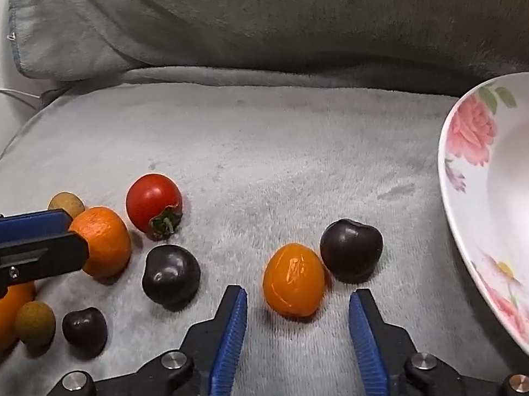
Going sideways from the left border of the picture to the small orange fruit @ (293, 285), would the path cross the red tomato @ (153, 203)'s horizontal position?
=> Yes.
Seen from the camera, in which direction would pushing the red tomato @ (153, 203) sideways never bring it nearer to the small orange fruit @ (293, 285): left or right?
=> Left.
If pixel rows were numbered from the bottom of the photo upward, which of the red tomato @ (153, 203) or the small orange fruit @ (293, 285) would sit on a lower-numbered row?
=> The small orange fruit.
